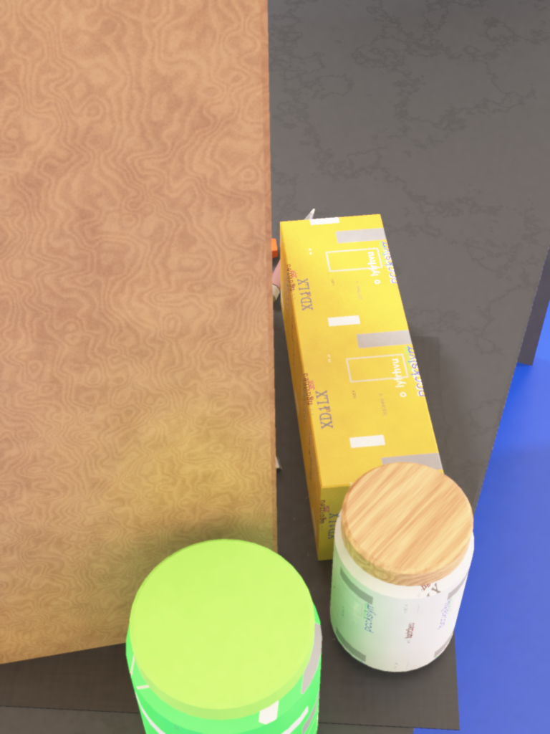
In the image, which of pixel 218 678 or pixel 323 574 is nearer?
pixel 218 678

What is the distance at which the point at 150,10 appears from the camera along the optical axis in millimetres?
295

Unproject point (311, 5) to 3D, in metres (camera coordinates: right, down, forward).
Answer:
(0.034, -0.328, 0.972)

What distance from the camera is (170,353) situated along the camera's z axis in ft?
1.324

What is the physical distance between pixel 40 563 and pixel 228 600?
0.096 metres

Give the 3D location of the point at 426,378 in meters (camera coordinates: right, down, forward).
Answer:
(0.097, 0.008, 0.686)

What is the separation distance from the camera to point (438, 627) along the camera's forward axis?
1.725ft

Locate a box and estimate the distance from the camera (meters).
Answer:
[349,361], 0.599 meters

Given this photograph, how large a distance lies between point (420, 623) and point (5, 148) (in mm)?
308

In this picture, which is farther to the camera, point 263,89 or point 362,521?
point 362,521

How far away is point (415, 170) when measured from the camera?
821mm

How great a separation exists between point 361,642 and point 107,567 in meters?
0.134

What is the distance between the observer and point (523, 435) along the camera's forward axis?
1581 mm

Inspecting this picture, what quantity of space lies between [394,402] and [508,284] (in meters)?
0.203

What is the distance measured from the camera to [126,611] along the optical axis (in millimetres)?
546

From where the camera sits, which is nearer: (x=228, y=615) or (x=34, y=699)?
(x=228, y=615)

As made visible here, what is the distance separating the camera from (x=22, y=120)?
31.4 cm

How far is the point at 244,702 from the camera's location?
435 mm
